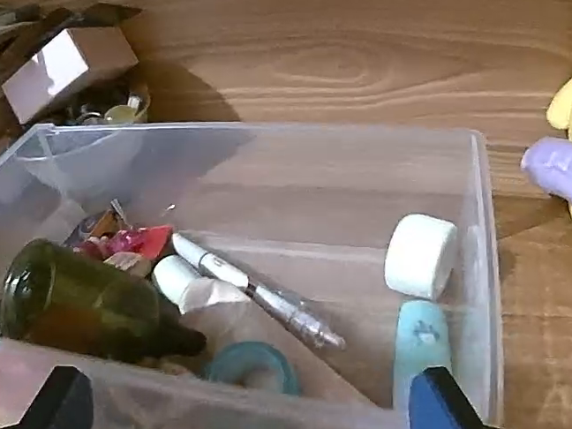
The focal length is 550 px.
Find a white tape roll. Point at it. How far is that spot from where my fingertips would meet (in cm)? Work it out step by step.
Where the fingertips would meet: at (251, 392), depth ≈ 12.9 cm
White tape roll: at (421, 257), depth ≈ 24.0 cm
Forward = object depth - fingertip depth = 24.0 - 12.9 = 11.1 cm
Right of the fingertips ≈ 7.8 cm
Down from the fingertips ≈ -2.9 cm
Straight-line distance = sqrt(forward^2 + right^2 + down^2) = sqrt(11.1^2 + 7.8^2 + (-2.9)^2) = 13.9 cm
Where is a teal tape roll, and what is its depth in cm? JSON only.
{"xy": [255, 367], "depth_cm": 21.9}
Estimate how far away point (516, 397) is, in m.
0.21
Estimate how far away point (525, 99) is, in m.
0.33
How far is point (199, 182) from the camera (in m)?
0.30
